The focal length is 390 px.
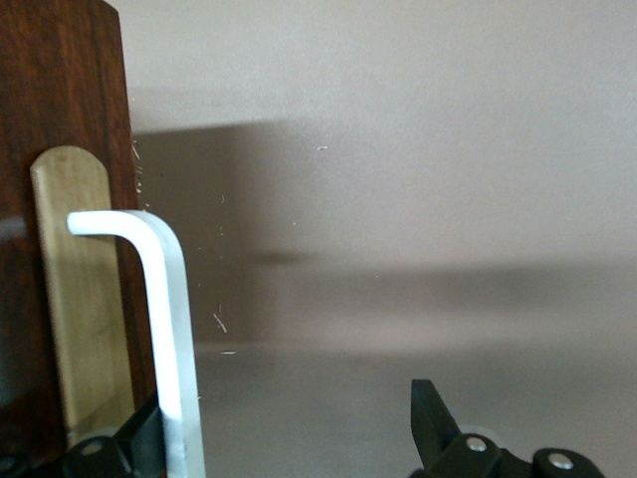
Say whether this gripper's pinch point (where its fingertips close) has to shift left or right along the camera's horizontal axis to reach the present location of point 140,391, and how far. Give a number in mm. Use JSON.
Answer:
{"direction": "left", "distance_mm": 62}

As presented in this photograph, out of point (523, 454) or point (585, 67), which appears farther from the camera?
point (523, 454)

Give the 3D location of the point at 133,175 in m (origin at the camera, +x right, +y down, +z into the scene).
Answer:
(-0.078, -0.028, 0.160)

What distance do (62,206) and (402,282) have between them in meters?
0.204

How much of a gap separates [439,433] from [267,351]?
0.637 ft

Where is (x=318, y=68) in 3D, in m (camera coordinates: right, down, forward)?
(-0.002, -0.117, 0.256)

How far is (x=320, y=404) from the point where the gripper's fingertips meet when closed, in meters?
0.139

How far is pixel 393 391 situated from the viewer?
279 mm

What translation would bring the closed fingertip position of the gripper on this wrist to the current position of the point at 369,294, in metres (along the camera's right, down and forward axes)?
(0.044, -0.026, 0.108)

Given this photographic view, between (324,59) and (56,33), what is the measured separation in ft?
0.534

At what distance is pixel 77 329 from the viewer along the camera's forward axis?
0.411ft

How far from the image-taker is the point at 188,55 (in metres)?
0.268

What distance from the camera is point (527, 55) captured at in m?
0.236

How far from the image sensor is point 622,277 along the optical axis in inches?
9.63

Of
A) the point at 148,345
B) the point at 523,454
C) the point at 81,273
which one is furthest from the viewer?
the point at 523,454

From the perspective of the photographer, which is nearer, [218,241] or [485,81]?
[485,81]

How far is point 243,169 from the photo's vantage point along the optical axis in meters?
0.274

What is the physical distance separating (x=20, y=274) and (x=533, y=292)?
0.271 m

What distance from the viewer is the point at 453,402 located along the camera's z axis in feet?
0.897

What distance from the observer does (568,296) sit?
0.251m

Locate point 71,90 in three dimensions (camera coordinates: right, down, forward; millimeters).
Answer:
(-89, -54, 135)

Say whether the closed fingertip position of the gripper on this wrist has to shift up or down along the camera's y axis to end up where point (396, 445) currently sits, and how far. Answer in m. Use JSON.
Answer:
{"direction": "down", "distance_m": 0.088}

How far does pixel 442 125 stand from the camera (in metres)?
0.249

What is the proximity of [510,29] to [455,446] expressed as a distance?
242 millimetres

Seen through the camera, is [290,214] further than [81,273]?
Yes

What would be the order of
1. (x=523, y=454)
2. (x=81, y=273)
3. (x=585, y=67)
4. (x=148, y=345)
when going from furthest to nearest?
(x=523, y=454) > (x=585, y=67) > (x=148, y=345) > (x=81, y=273)

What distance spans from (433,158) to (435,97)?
0.039m
